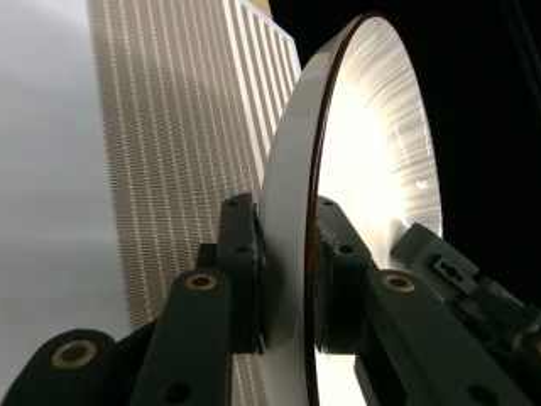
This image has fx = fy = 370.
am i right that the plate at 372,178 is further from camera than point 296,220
Yep
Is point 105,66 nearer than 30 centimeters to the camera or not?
Yep
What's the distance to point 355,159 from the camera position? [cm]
I'd say 20.8 centimeters.
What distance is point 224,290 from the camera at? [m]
Point 224,290 sits about 0.070 meters away.
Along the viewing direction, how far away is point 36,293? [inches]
5.8 inches or so.
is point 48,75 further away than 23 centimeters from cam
Nope
